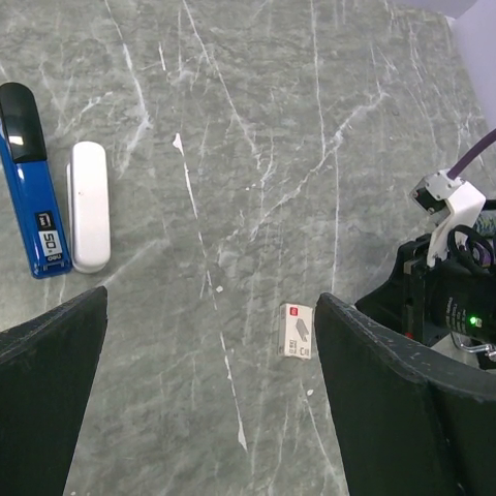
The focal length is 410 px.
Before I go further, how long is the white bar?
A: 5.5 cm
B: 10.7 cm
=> B
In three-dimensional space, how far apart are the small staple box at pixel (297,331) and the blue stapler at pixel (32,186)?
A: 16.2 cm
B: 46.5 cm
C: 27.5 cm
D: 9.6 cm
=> C
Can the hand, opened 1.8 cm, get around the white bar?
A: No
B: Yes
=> A
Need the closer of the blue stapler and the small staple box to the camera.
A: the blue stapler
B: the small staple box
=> A
